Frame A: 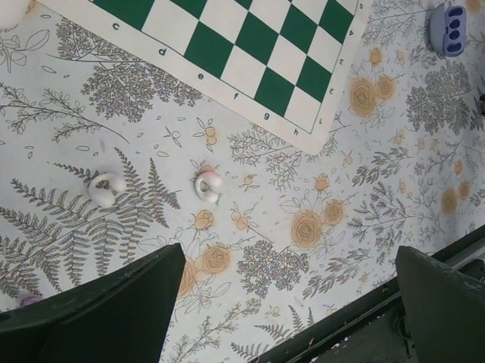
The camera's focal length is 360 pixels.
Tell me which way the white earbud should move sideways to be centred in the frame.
right

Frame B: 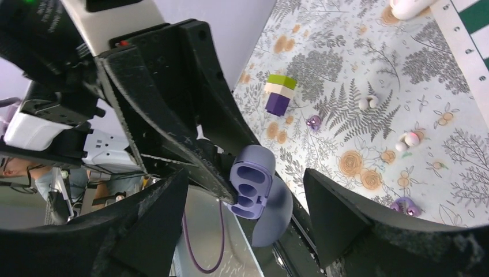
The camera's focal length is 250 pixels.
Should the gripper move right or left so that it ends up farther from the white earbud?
left

